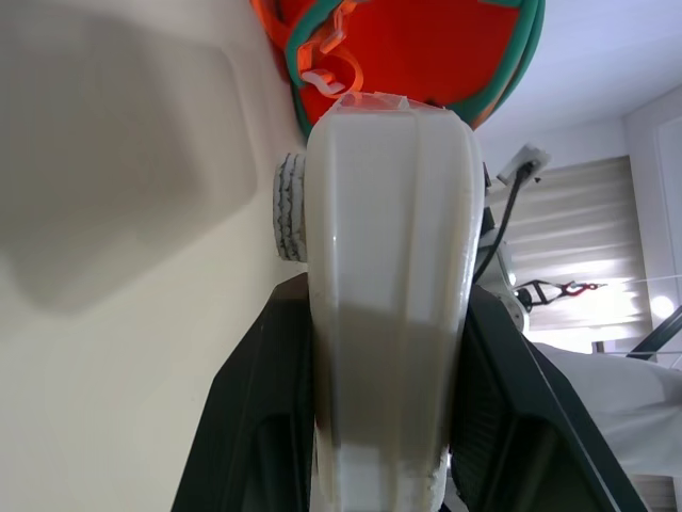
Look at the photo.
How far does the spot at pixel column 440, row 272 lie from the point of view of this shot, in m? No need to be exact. Approx. 0.06 m
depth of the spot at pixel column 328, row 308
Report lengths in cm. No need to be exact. Approx. 7 cm
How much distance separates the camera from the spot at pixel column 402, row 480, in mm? Approx. 77 mm
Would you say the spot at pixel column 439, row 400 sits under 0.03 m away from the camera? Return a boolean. False
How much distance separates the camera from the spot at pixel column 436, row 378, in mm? Approx. 67 mm
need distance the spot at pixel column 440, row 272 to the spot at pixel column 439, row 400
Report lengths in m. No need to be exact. Approx. 0.02 m
